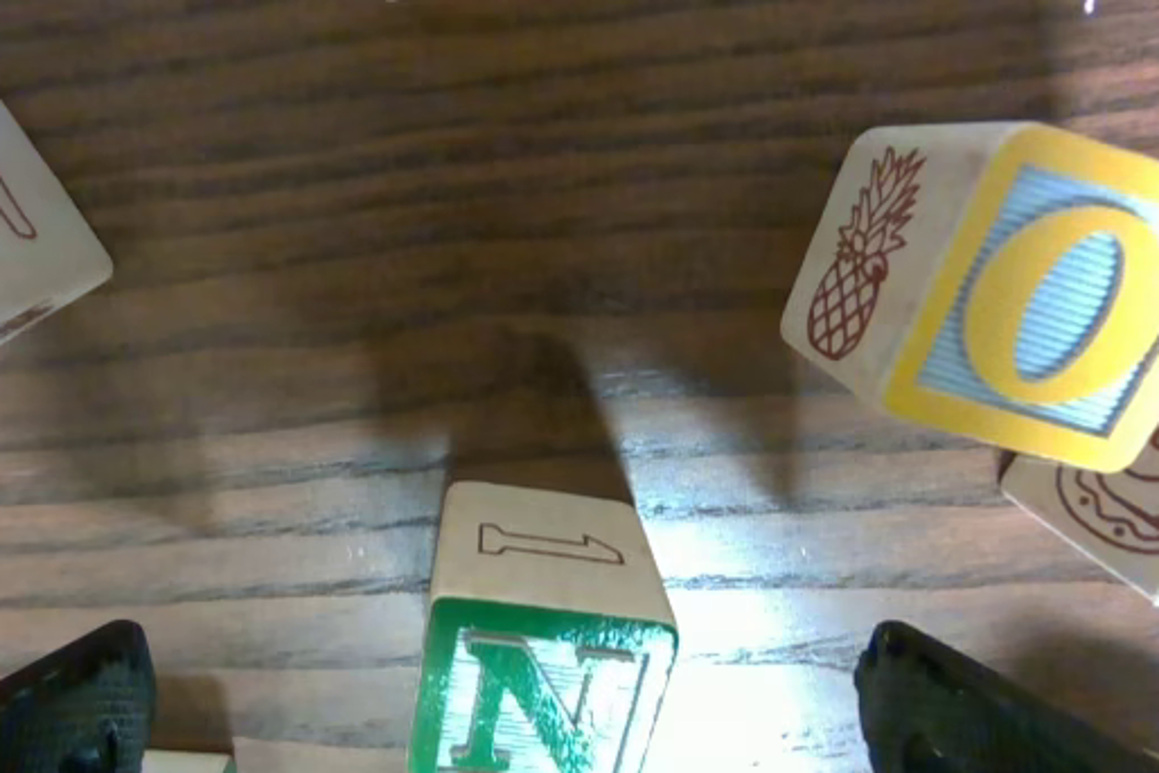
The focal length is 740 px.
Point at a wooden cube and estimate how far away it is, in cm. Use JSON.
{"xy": [1002, 300], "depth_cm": 7.1}
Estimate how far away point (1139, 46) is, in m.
0.091
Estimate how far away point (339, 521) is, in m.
0.114
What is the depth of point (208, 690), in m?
0.125
